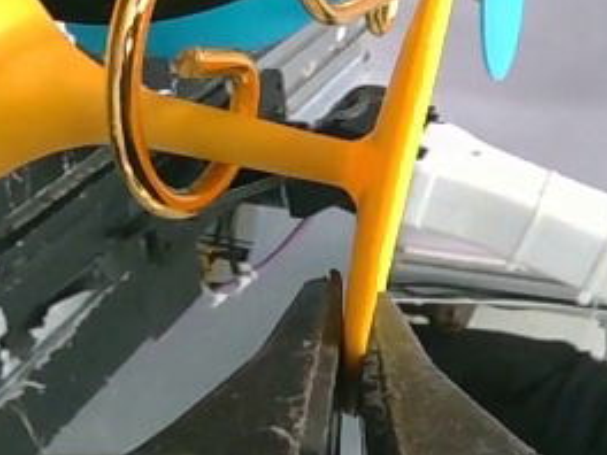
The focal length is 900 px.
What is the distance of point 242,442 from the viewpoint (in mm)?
82

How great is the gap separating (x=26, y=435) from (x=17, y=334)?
2.23 inches

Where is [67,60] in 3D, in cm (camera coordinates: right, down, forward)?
(-3.9, -2.8, 15.2)

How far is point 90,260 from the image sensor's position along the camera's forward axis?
0.530 m

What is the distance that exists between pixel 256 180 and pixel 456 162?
0.128 m

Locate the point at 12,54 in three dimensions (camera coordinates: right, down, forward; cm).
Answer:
(-4.7, -2.8, 14.7)

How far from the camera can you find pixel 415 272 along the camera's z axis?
94.3 centimetres

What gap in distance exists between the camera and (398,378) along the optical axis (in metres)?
0.099

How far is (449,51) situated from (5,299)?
0.508 m

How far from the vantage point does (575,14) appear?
0.769 meters

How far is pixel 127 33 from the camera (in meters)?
0.126

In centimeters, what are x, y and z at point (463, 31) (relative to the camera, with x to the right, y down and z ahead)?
(14.9, -18.3, 82.1)

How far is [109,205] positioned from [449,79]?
42.4 cm

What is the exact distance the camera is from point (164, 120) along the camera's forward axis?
141mm

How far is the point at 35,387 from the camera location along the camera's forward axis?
1.632 ft

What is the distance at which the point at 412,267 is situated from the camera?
946 millimetres
